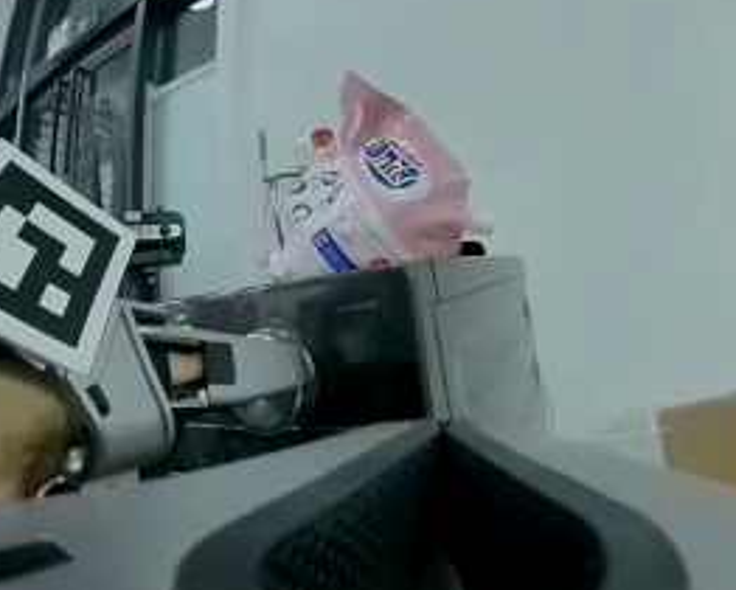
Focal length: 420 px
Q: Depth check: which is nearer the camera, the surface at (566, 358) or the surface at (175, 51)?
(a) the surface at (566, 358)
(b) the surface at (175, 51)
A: a
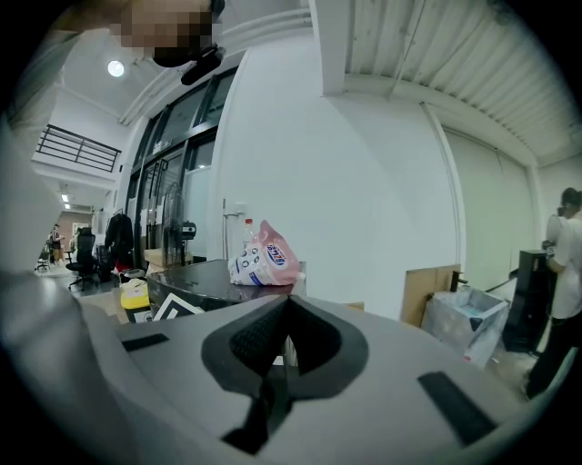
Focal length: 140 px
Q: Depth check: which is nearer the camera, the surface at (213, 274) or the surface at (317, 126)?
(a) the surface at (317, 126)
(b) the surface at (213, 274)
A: b
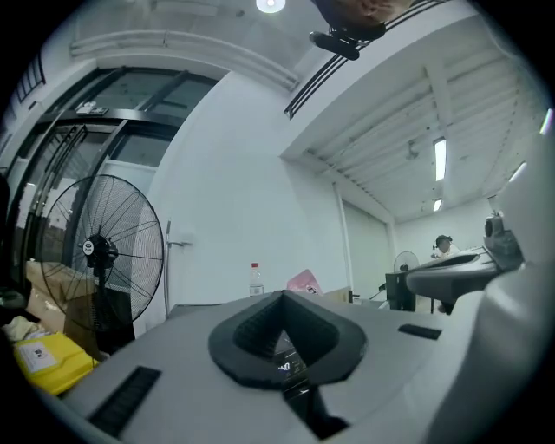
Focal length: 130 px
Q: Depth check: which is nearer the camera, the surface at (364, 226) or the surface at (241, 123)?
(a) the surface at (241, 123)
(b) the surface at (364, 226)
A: a
